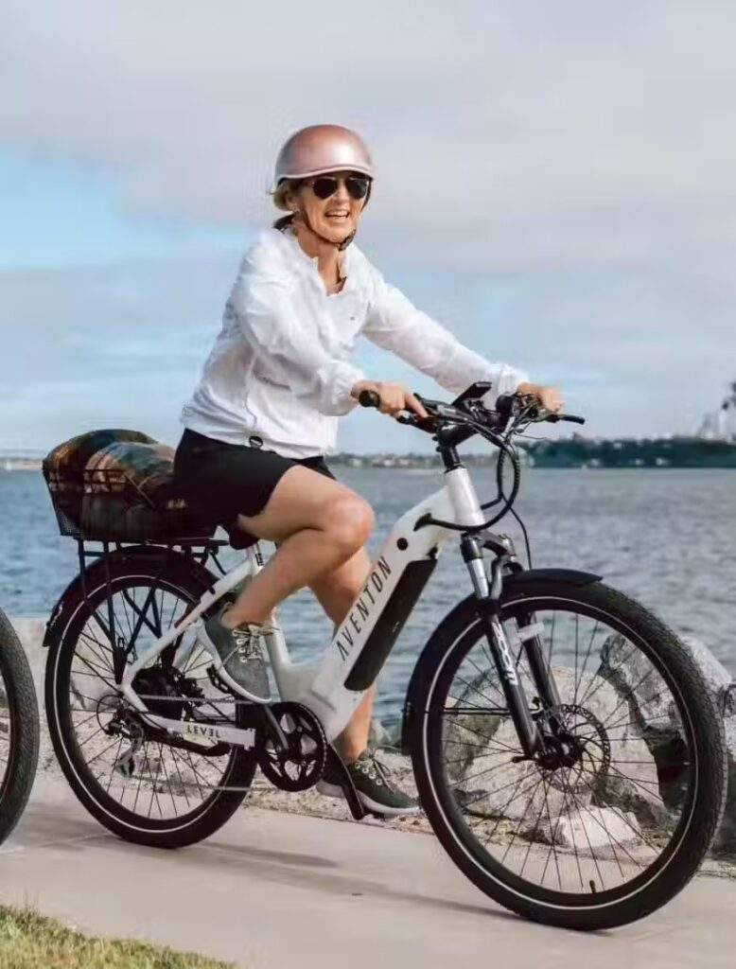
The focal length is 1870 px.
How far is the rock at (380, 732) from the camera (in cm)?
903.1
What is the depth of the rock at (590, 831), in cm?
557.8
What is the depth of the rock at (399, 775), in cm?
726.2
